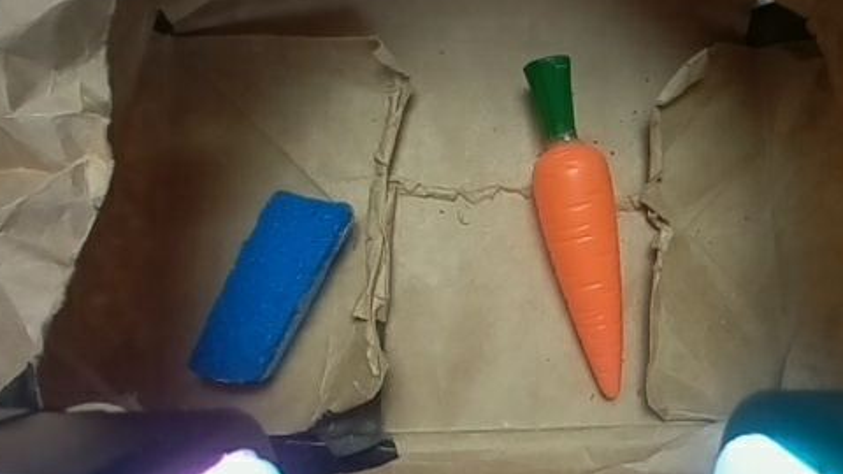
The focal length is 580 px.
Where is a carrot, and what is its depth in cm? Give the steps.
Pixel: (580, 257)
Endpoints: (550, 56), (607, 397)
Size in the image = sqrt((607 - 550)^2 + (397 - 56)^2) = 346 px
True size ≈ 12.7 cm
Distance from the camera = focal length * true size / size in the image = 580 * 12.7 / 346 = 21.3 cm
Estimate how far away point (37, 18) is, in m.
0.114
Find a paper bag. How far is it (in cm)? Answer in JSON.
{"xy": [475, 343], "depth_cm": 22.0}
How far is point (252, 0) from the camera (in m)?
0.215
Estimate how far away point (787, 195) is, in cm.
22.5
